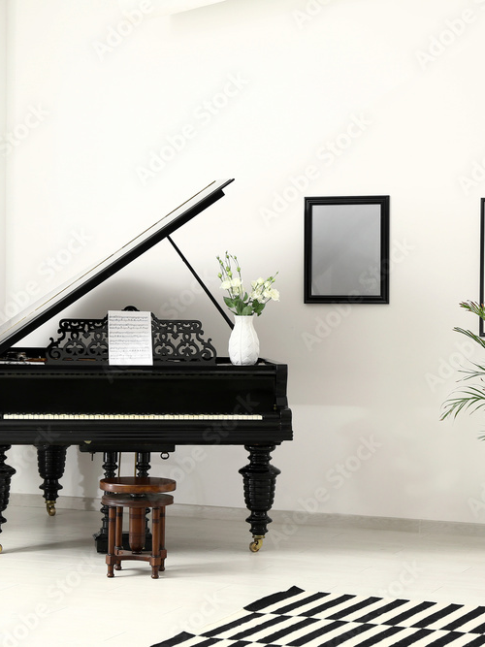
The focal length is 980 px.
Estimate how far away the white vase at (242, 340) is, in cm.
533.2
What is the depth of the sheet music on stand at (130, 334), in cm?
527.3
